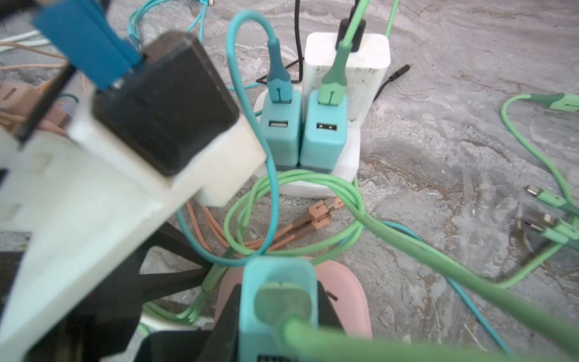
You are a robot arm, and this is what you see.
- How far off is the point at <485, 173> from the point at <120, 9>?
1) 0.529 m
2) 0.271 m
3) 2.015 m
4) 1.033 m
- 1
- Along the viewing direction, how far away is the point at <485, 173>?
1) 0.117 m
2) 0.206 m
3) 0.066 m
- 2
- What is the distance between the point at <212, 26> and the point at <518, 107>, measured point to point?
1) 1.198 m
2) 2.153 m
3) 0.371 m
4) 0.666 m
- 3
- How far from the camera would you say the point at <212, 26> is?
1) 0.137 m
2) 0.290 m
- 2
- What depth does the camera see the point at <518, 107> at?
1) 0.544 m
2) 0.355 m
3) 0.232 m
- 3
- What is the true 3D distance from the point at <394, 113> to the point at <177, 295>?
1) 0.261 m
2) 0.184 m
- 1
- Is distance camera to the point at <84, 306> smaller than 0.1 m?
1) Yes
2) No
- 1
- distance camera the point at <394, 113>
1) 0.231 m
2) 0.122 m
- 1
